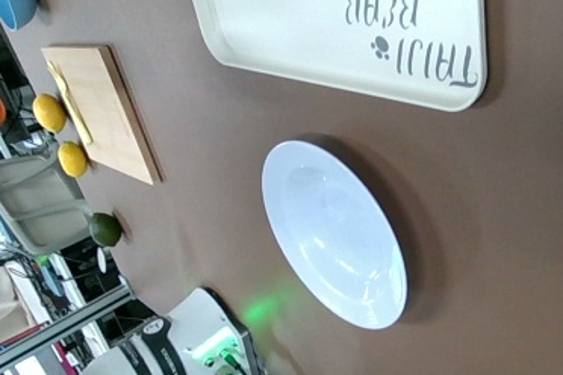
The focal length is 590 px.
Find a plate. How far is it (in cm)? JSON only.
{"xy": [333, 233], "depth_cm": 64.8}
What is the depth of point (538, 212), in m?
0.436
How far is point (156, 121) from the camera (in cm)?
90.8
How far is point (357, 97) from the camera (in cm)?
52.7
